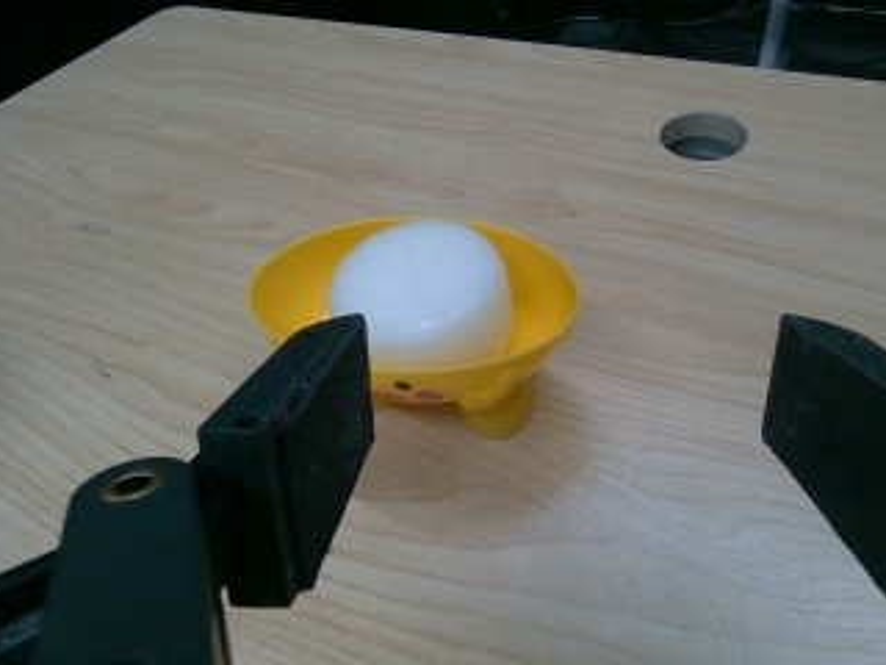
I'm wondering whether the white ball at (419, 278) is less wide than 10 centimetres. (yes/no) yes
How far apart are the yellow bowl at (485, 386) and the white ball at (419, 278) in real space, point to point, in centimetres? approximately 4.4 centimetres
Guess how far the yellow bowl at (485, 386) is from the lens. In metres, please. approximately 0.202 metres
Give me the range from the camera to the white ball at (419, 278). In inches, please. approximately 8.3 inches
